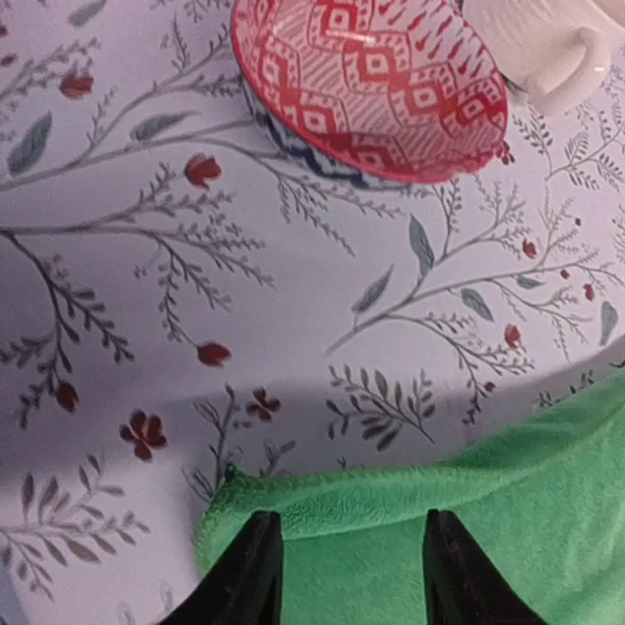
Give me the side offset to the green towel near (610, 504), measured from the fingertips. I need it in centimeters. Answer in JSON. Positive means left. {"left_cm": -15.2}
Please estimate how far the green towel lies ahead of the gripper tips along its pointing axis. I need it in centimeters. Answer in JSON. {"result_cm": 8.2}
